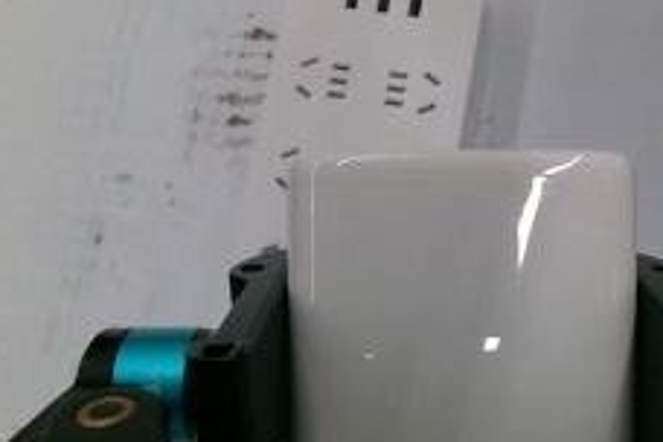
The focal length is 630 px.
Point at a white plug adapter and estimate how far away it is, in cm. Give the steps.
Pixel: (460, 251)
Opposite edges: (295, 338), (632, 338)
Apparent span = 632 - 295 = 337 px
Actual span ≈ 4.9 cm
Distance from the camera = focal length · actual span / apparent span = 630 · 4.9 / 337 = 9.2 cm
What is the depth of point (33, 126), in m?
0.309
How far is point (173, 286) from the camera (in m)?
0.291
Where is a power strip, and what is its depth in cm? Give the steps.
Pixel: (370, 65)
Opposite edges: (269, 87), (461, 121)
Apparent span = √((461 - 269)² + (121 - 87)²) = 195 px
Actual span ≈ 8.4 cm
Distance from the camera = focal length · actual span / apparent span = 630 · 8.4 / 195 = 27.1 cm
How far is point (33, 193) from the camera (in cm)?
30.4
